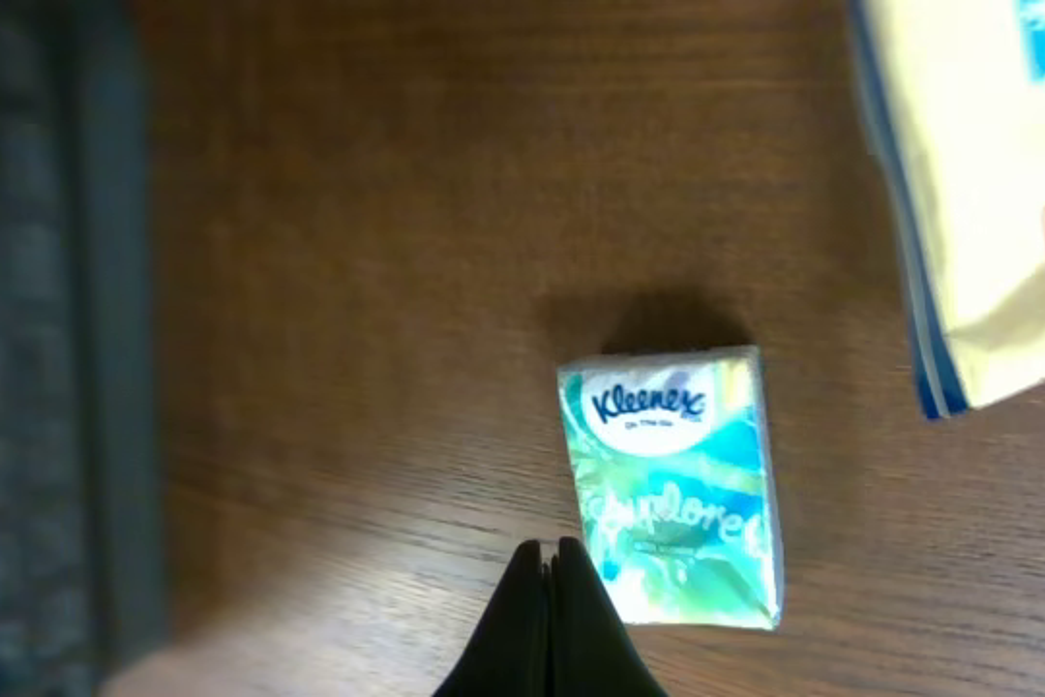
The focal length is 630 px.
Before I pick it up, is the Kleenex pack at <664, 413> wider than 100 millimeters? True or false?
False
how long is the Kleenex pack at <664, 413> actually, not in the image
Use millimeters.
It measures roughly 73 millimeters.
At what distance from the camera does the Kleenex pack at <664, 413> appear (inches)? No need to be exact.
Roughly 6 inches.
